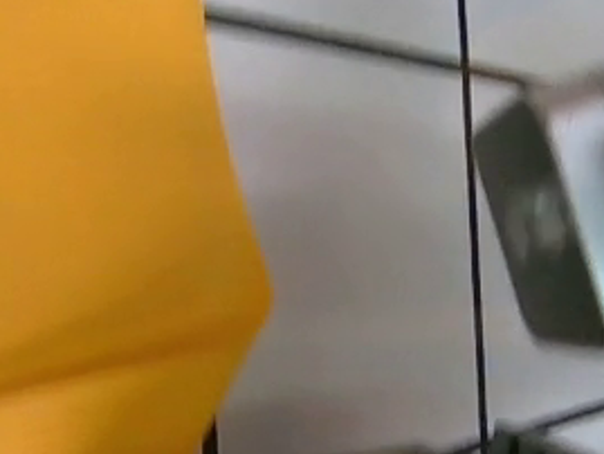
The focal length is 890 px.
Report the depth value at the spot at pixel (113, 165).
15.7 cm
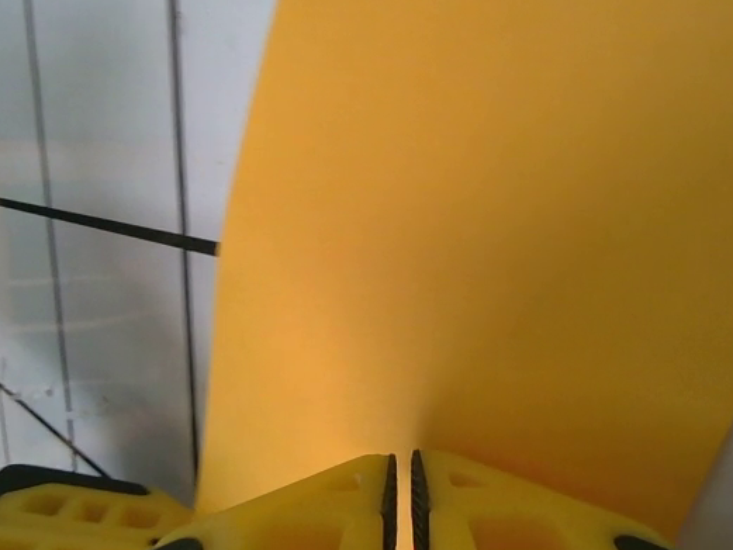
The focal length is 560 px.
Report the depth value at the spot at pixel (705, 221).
6.8 cm
